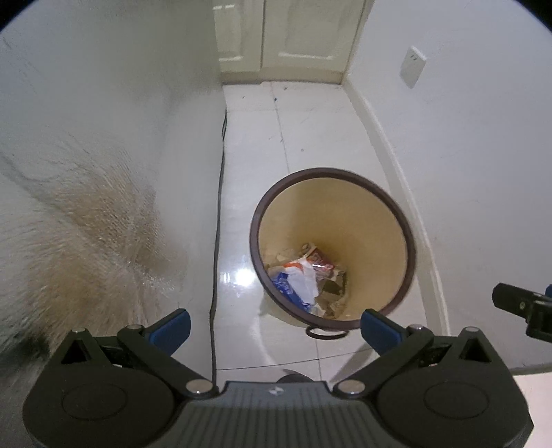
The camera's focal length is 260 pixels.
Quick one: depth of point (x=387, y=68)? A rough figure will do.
23 inches
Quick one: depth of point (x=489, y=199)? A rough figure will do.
14 inches
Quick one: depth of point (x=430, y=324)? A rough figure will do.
22 inches
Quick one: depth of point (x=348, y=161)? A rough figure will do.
29 inches
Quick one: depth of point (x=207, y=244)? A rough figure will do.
19 inches
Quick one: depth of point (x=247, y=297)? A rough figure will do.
22 inches
